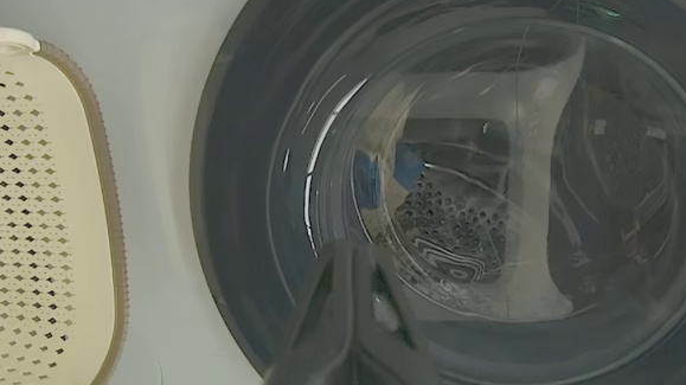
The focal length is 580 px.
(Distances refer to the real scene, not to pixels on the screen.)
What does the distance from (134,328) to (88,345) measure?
0.429 ft

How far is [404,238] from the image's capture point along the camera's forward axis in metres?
0.446

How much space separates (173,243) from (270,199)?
0.126 m

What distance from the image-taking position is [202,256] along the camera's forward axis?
1.410ft

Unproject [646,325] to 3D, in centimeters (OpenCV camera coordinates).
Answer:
(20.4, 8.9, 39.8)

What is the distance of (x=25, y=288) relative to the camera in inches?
16.69

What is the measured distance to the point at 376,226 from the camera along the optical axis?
444mm

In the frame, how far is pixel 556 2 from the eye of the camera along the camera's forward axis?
0.335 metres

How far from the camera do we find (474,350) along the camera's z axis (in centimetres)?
45.1

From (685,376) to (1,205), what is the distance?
48.5 centimetres

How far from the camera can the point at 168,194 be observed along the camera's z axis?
45.2 centimetres

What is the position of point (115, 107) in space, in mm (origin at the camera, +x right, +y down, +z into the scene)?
(-165, -61, 419)

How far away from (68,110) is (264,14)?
16.1 centimetres

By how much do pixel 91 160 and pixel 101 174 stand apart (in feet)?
0.040

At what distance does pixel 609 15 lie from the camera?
33.2 centimetres

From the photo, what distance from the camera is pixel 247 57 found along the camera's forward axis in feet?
1.135

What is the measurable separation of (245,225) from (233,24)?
0.138 metres

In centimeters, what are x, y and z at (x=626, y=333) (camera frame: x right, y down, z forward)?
(19.3, 9.6, 40.5)
